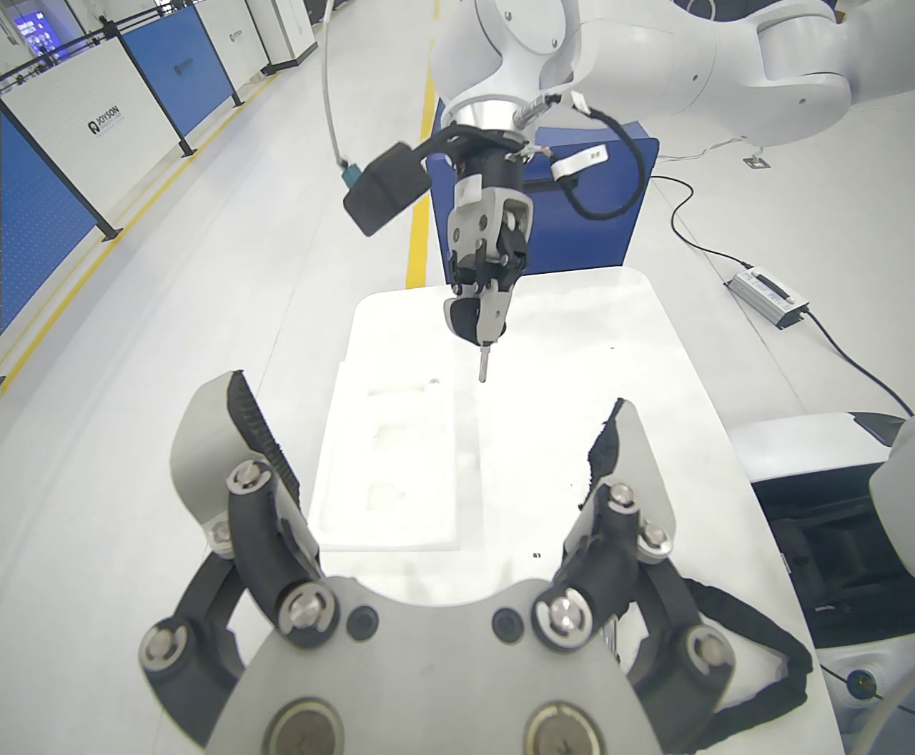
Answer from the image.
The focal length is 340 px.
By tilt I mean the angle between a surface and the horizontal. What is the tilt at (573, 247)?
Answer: 89 degrees
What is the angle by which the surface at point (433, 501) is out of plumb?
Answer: 83 degrees
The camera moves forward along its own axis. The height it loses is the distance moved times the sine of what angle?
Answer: 53 degrees
